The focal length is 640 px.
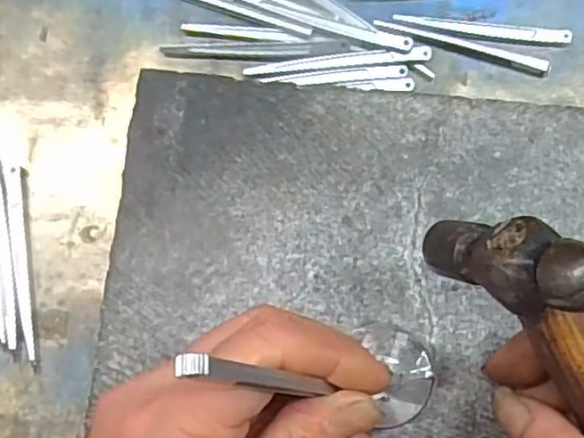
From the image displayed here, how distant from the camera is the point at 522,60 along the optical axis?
310 mm

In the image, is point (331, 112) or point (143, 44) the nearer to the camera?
point (331, 112)

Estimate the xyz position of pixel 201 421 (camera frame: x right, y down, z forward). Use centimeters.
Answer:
(-2.3, 5.1, 16.5)

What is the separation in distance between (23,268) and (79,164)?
0.054 metres

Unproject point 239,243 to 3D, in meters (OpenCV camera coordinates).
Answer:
(-0.019, 0.009, 0.250)

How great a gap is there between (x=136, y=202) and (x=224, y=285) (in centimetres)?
4.6

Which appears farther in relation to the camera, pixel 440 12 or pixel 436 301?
pixel 440 12

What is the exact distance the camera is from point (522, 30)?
31.1 cm

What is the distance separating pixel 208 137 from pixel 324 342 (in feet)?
0.361

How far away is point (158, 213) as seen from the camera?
25.4 centimetres

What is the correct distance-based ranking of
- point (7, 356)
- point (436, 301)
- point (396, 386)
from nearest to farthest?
point (396, 386) < point (436, 301) < point (7, 356)

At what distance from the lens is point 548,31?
1.016 ft

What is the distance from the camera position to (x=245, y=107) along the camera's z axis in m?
0.258

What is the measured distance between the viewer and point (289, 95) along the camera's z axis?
258 millimetres

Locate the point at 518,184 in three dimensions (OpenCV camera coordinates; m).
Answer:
(0.090, -0.014, 0.245)

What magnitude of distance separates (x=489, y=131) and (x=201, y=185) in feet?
0.377

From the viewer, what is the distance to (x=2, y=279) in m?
0.312

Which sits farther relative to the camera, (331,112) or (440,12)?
(440,12)

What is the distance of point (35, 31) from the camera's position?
1.090ft

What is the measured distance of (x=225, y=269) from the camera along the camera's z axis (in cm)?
24.9

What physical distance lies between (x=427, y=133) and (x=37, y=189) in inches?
7.29

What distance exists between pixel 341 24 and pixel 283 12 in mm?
28

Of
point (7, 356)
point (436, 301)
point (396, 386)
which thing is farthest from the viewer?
point (7, 356)
